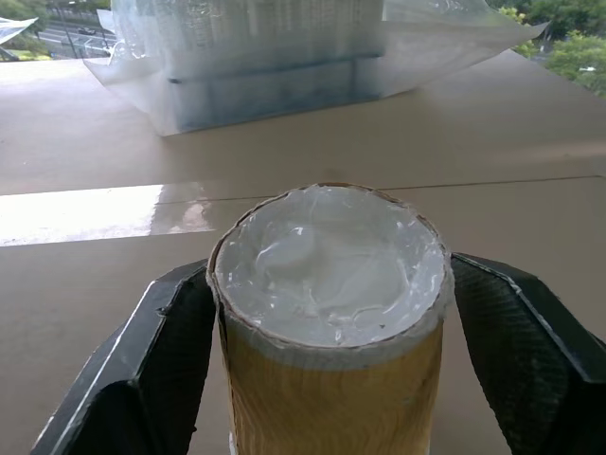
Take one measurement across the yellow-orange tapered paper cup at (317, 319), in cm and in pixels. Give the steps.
Physical size ≈ 4.6 cm
Endpoints: (218, 319), (443, 319)
Apparent size = 443 - 218 = 225 px
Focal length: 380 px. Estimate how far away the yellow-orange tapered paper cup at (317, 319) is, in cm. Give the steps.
Depth = focal length * physical size / apparent size = 380 * 4.6 / 225 = 7.8 cm
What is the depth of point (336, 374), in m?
0.069
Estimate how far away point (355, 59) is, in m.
0.368
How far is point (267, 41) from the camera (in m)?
0.331
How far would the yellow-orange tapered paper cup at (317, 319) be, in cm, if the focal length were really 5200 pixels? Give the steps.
Depth = focal length * physical size / apparent size = 5200 * 4.6 / 225 = 106.3 cm
